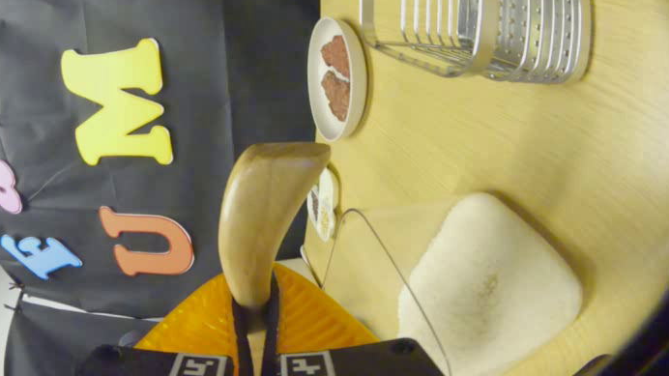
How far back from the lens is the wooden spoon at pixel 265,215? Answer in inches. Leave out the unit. 3.4
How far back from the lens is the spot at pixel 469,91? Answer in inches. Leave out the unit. 10.1
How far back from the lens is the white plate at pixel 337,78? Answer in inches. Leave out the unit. 20.1
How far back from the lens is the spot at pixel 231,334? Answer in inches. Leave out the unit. 3.1
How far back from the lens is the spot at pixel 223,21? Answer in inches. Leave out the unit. 21.1
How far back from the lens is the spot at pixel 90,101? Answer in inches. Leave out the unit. 22.0
